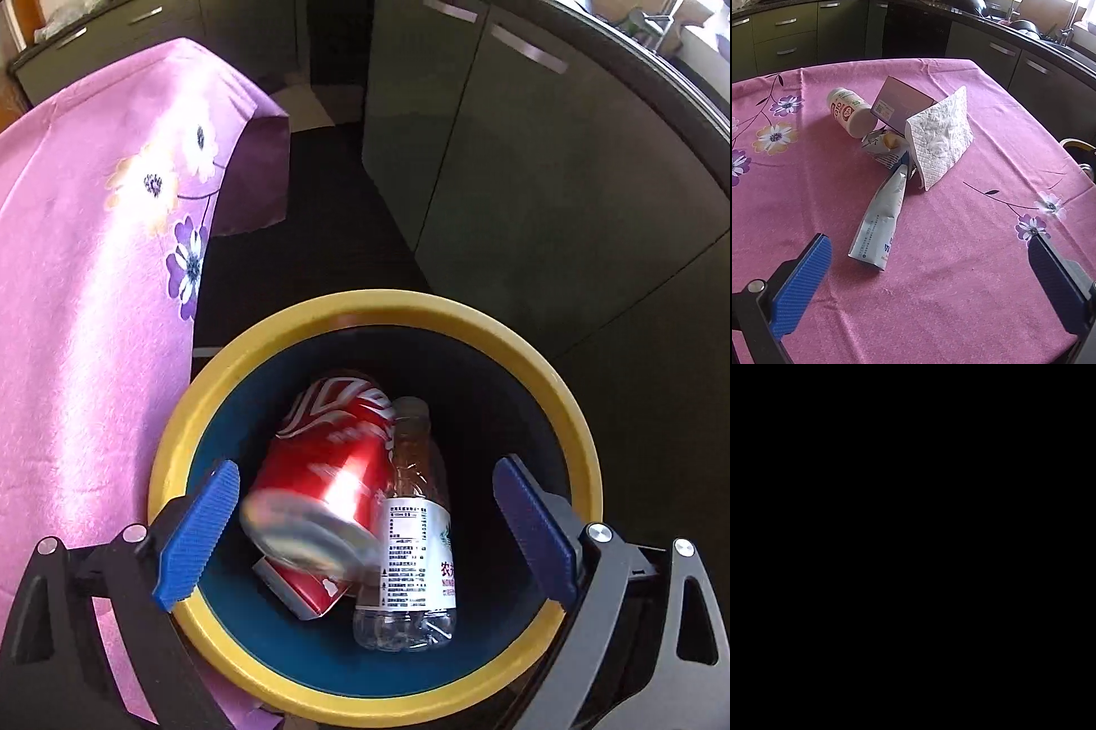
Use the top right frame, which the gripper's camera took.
What's the grasp width for the pouch at (881, 223) in centimeters?
3.0 centimeters
